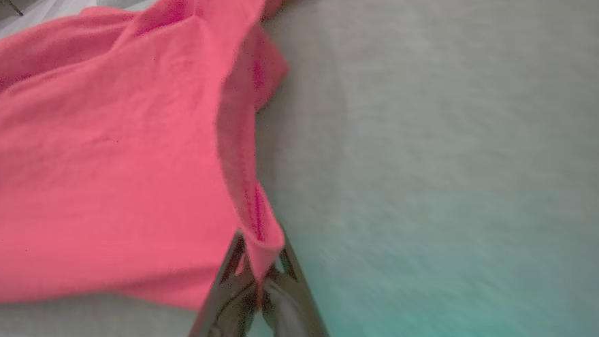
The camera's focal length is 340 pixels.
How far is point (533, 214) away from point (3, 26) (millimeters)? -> Around 2389 mm.
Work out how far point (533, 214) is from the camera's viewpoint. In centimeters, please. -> Point (533, 214) sits about 10.3 cm away.
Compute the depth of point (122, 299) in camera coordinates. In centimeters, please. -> It's about 11.6 cm away.
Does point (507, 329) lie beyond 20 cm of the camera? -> no
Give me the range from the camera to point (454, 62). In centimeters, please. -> Roughly 14.1 cm from the viewpoint.
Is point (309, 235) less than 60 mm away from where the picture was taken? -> no
